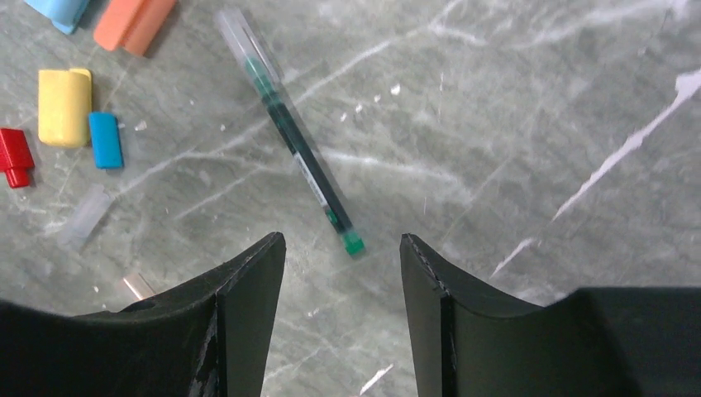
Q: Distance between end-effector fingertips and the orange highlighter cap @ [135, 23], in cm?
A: Close to 15.7cm.
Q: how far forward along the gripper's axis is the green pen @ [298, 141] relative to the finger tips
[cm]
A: About 5.8cm, forward only.
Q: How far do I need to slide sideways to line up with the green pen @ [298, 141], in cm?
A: 2.5cm to the left, more or less.
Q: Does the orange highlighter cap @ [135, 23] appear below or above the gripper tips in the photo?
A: The orange highlighter cap @ [135, 23] appears above the gripper tips in the photo.
